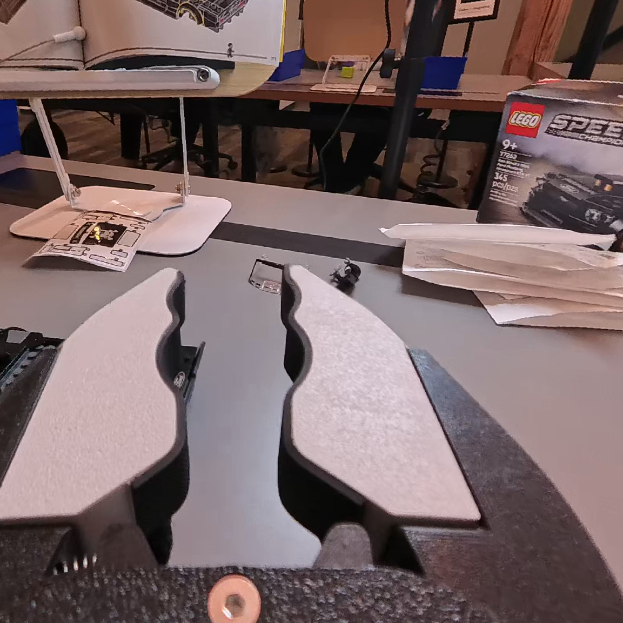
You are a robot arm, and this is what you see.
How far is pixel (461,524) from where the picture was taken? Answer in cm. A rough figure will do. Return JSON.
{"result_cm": 7}
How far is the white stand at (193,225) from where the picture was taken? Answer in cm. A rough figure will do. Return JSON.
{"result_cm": 47}
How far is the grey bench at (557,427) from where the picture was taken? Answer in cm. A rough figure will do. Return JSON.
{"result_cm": 29}
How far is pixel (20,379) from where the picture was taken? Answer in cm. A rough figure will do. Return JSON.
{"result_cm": 8}
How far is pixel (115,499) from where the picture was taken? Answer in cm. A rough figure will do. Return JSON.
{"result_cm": 6}
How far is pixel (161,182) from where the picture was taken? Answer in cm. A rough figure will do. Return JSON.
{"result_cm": 60}
